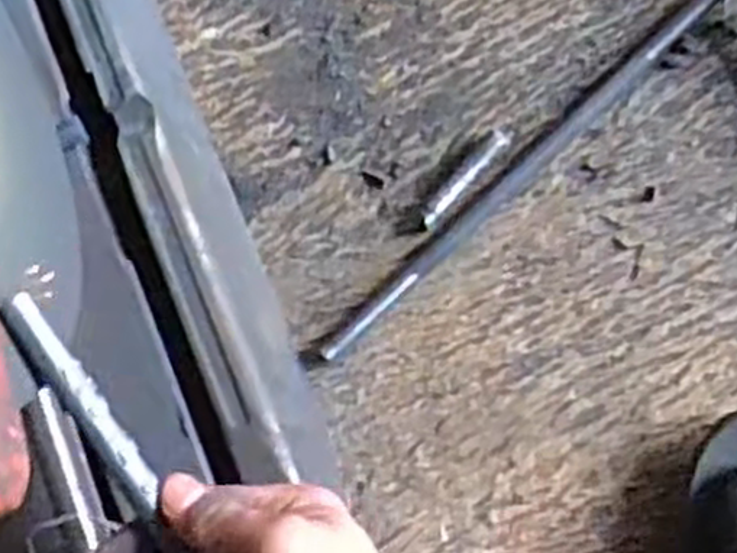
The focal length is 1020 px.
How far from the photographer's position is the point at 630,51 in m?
0.548

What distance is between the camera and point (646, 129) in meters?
0.543

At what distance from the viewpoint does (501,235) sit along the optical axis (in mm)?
550

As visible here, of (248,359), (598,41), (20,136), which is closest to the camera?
(20,136)

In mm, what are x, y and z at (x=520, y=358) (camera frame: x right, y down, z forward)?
(81, 44, 541)

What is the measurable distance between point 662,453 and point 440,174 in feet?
0.622

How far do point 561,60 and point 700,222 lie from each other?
11.7 centimetres

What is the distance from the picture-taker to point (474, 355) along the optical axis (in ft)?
1.792

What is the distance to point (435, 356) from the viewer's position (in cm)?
55.0

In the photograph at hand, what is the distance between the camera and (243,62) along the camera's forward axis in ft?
1.949

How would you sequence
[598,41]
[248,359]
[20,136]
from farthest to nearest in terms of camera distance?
[598,41], [248,359], [20,136]

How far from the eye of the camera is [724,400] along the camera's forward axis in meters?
0.517

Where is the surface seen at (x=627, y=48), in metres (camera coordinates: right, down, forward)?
(0.141, -0.125, 0.549)

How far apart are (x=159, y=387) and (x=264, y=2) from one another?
0.768 feet

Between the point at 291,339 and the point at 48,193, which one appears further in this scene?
the point at 291,339

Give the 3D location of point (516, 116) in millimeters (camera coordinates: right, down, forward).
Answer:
(81, -88, 557)

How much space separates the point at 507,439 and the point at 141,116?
9.88 inches

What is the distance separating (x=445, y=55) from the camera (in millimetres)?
572

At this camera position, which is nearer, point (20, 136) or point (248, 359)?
point (20, 136)

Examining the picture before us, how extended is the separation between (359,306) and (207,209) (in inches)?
3.78

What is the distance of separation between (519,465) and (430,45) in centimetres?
23.7

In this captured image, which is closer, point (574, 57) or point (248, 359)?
point (248, 359)

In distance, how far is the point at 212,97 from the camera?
23.44 inches
